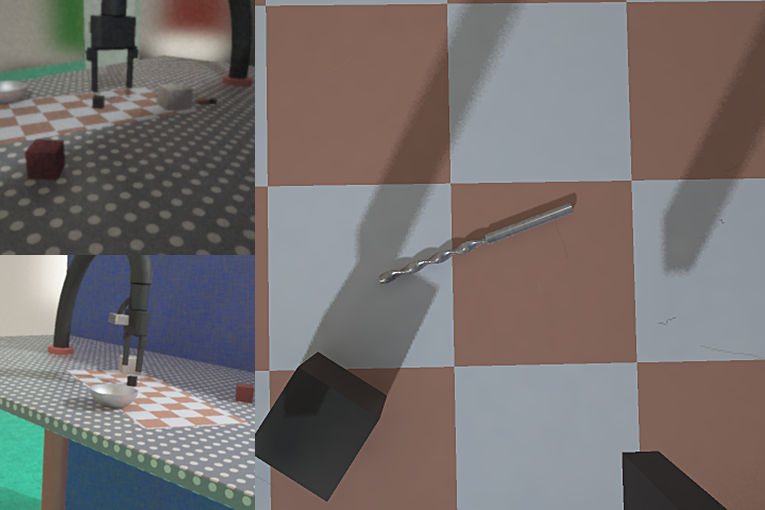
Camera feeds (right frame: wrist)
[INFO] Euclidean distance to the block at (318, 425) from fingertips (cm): 3.4
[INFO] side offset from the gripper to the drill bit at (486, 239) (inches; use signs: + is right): 0.6
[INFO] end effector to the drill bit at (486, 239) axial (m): 0.037
